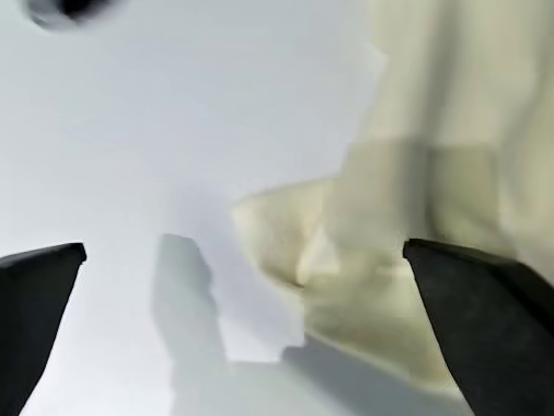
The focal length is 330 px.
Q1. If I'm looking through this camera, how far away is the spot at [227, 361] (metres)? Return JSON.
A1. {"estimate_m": 0.121}

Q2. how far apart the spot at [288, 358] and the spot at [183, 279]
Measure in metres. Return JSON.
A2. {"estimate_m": 0.053}

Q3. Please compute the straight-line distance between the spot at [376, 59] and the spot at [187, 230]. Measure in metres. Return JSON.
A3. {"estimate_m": 0.109}

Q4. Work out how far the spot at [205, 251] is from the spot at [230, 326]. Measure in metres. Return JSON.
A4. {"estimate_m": 0.033}

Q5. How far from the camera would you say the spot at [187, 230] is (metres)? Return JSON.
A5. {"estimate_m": 0.142}

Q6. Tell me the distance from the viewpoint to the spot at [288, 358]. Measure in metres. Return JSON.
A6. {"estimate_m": 0.118}

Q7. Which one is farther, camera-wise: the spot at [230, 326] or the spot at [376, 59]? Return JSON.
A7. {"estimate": "spot at [376, 59]"}

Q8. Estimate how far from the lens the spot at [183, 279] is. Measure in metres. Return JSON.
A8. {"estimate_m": 0.135}

